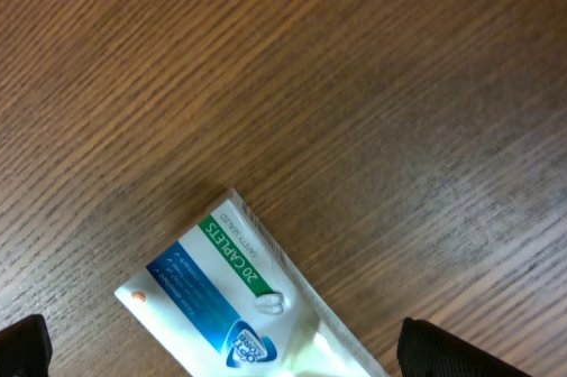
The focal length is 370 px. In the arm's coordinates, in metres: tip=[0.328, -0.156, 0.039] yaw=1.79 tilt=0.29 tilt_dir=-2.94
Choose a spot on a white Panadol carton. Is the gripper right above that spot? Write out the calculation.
White Panadol carton: at (222, 299)
Going straight down, the gripper lands at: (232, 301)
Gap right in the picture ≈ -0.003 m
Gap up in the picture ≈ 0.001 m
Picture right, in the arm's axes = (cos(yaw), sin(yaw)) = (cos(1.79), sin(1.79)) = (-0.217, 0.976)
Picture up, in the arm's axes = (-sin(yaw), cos(yaw)) = (-0.976, -0.217)
Move = gap right × picture right + gap up × picture up = -0.003 × (-0.217, 0.976) + 0.001 × (-0.976, -0.217) = (0.000, -0.003) m
Target = tip + move = (0.328, -0.156) + (0.000, -0.003) = (0.328, -0.159) m
Distance to move = √(0.000² + (-0.003)²) = 0.003 m
Lined up (within 0.02 m)? 0.003 < 0.02, so yes
